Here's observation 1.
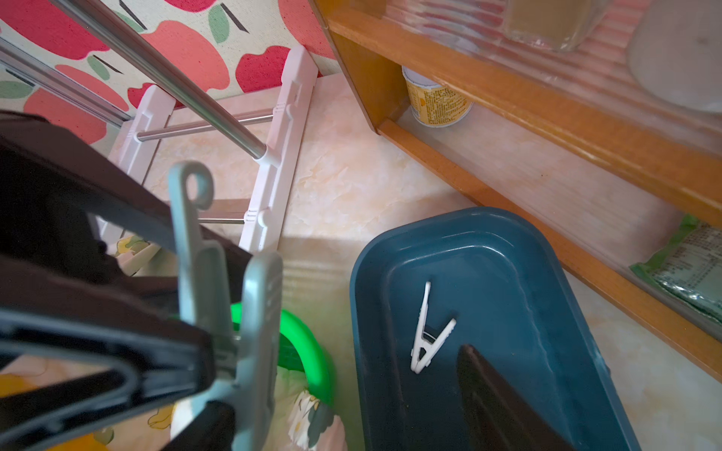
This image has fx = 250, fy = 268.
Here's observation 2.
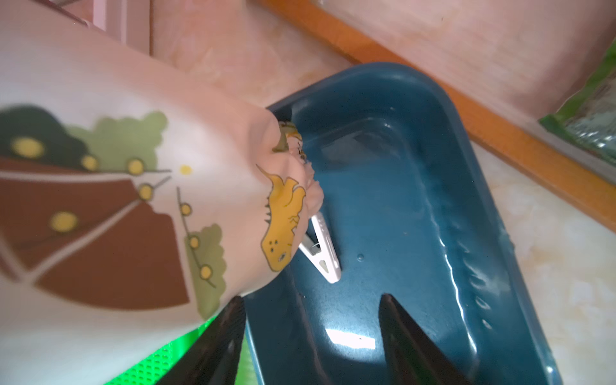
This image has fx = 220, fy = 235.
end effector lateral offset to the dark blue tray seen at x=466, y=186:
0.093 m right
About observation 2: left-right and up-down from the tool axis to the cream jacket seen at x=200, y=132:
0.038 m left, then 0.070 m up
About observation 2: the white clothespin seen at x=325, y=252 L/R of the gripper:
right
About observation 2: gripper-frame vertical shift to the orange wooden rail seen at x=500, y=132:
0.051 m up
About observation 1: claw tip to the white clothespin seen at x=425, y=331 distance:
0.183 m
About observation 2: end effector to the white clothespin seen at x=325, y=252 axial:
0.079 m
